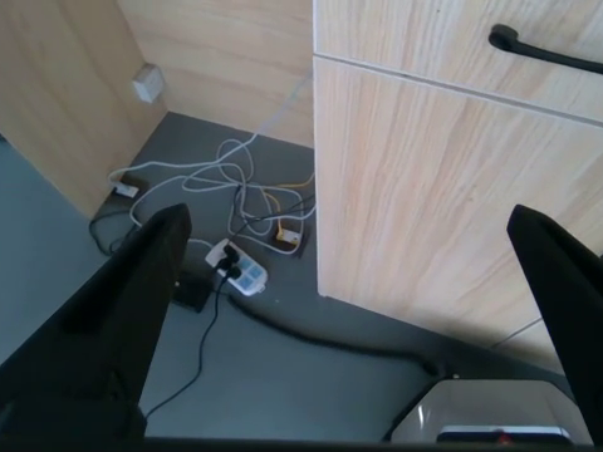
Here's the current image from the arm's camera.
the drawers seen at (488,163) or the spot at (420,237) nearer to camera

The drawers seen at (488,163).

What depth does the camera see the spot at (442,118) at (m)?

0.432 m.

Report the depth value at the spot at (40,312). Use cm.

105.4 cm.

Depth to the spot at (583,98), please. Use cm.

35.9 cm.

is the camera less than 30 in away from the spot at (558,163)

Yes.

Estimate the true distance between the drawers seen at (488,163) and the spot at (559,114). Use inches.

3.7 in.

